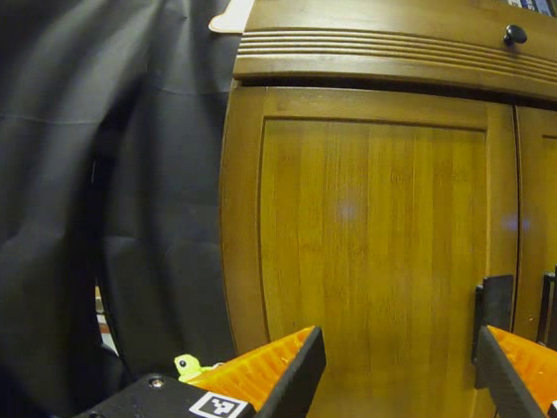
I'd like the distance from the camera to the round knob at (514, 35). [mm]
188
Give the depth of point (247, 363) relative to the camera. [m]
0.118
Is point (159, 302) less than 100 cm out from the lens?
yes
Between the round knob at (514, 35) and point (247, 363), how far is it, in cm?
34.3
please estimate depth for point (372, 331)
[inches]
9.5
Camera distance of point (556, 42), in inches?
7.5
